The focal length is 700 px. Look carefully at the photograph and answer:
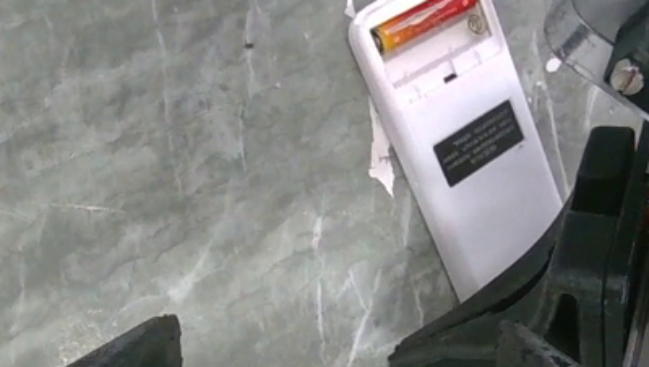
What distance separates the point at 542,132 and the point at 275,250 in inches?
4.87

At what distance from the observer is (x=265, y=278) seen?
25.0 centimetres

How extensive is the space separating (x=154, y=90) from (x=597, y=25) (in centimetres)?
15.1

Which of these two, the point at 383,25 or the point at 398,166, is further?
the point at 398,166

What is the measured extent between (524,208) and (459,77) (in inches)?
2.26

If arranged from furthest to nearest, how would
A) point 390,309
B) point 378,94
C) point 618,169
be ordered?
point 390,309, point 378,94, point 618,169

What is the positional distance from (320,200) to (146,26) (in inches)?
3.22

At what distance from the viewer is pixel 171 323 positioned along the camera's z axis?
0.143 m

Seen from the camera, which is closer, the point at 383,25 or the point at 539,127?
the point at 383,25

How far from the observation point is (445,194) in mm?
254

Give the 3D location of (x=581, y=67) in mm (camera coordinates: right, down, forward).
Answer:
(46, -20, 124)

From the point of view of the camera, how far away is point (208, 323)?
244mm

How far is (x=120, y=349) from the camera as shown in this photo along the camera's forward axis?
0.391ft

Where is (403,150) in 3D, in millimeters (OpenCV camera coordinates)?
(28, -12, 252)

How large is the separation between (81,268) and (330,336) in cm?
9.2

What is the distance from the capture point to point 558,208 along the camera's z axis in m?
0.274

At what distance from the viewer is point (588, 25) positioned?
0.119 m

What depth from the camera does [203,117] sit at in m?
0.237

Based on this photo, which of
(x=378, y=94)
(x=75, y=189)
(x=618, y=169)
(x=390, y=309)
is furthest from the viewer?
(x=390, y=309)

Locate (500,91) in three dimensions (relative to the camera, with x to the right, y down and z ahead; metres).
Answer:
(0.065, -0.033, 0.259)

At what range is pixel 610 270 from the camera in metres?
0.144

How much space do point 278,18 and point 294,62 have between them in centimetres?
1.5

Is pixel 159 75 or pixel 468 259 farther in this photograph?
pixel 468 259
